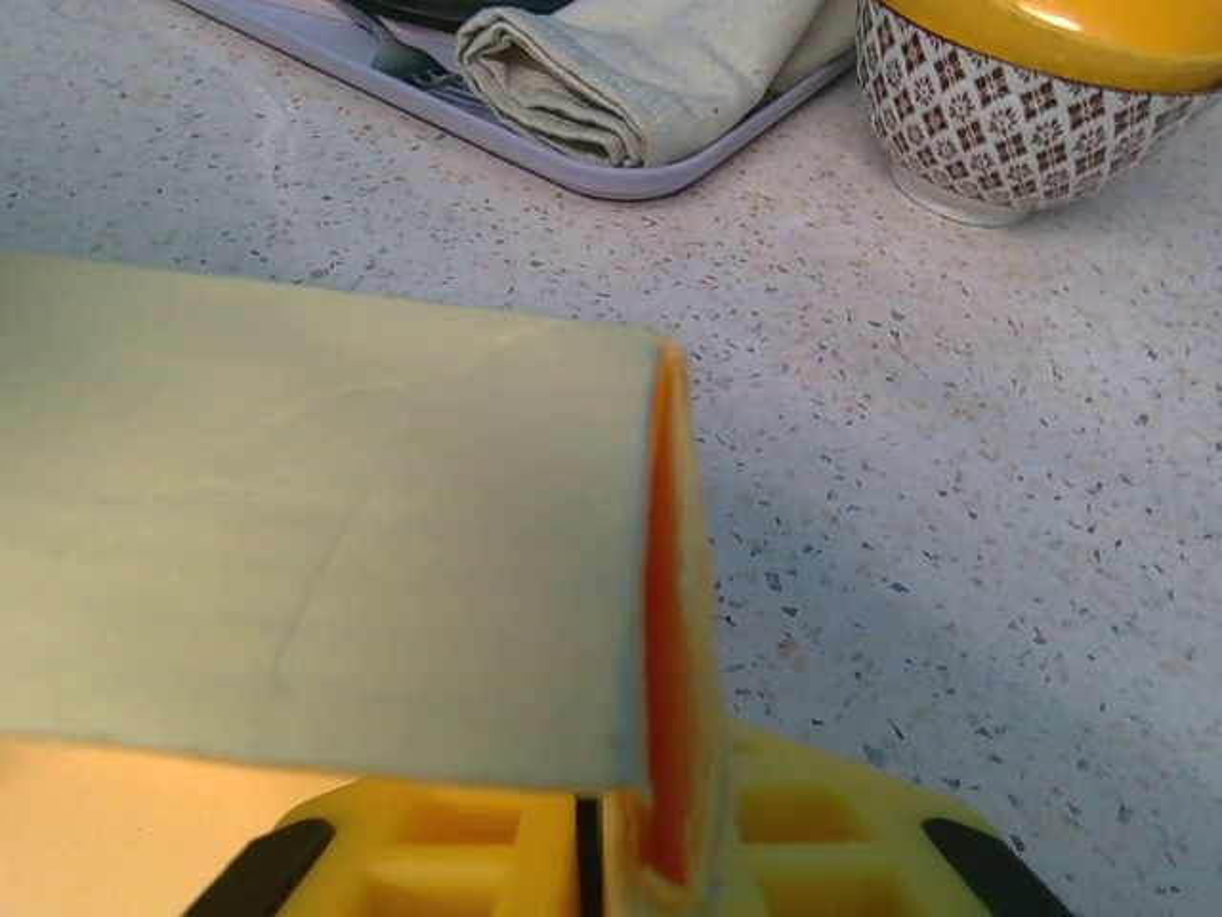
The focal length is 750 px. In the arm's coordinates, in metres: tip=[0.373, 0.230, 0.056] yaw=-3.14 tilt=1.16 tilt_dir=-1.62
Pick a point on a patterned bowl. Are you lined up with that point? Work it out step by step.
Patterned bowl: at (1032, 96)
Where the gripper would land if lowered vertically: (597, 841)
Gap right in the picture ≈ 0.111 m
Gap up in the picture ≈ 0.172 m
Picture right, in the arm's axes = (cos(yaw), sin(yaw)) = (cos(-3.14), sin(-3.14)) = (-1.000, -0.002)
Picture up, in the arm's axes = (-sin(yaw), cos(yaw)) = (0.002, -1.000)
Move = gap right * picture right + gap up * picture up = 0.111 * (-1.000, -0.002) + 0.172 * (0.002, -1.000) = (-0.111, -0.172) m
New position = tip + move = (0.373, 0.230) + (-0.111, -0.172) = (0.262, 0.058) m
Length of the move = sqrt((-0.111)^2 + (-0.172)^2) = 0.205 m
Lined up (within 0.02 m)? 0.205 >= 0.02, so no
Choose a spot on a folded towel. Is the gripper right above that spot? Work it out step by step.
Folded towel: at (650, 67)
Where the gripper would land if lowered vertically: (597, 841)
Gap right in the picture ≈ 0.013 m
Gap up in the picture ≈ 0.239 m
Picture right, in the arm's axes = (cos(yaw), sin(yaw)) = (cos(-3.14), sin(-3.14)) = (-1.000, -0.002)
Picture up, in the arm's axes = (-sin(yaw), cos(yaw)) = (0.002, -1.000)
Move = gap right * picture right + gap up * picture up = 0.013 * (-1.000, -0.002) + 0.239 * (0.002, -1.000) = (-0.013, -0.239) m
New position = tip + move = (0.373, 0.230) + (-0.013, -0.239) = (0.360, -0.009) m
Length of the move = sqrt((-0.013)^2 + (-0.239)^2) = 0.239 m
Lined up (within 0.02 m)? 0.239 >= 0.02, so no
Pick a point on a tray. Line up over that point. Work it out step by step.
Tray: at (631, 176)
Where the gripper would land if lowered vertically: (597, 841)
Gap right in the picture ≈ 0.007 m
Gap up in the picture ≈ 0.187 m
Picture right, in the arm's axes = (cos(yaw), sin(yaw)) = (cos(-3.14), sin(-3.14)) = (-1.000, -0.002)
Picture up, in the arm's axes = (-sin(yaw), cos(yaw)) = (0.002, -1.000)
Move = gap right * picture right + gap up * picture up = 0.007 * (-1.000, -0.002) + 0.187 * (0.002, -1.000) = (-0.007, -0.187) m
New position = tip + move = (0.373, 0.230) + (-0.007, -0.187) = (0.366, 0.043) m
Length of the move = sqrt((-0.007)^2 + (-0.187)^2) = 0.187 m
Already lined up (within 0.02 m)? 0.187 >= 0.02, so no
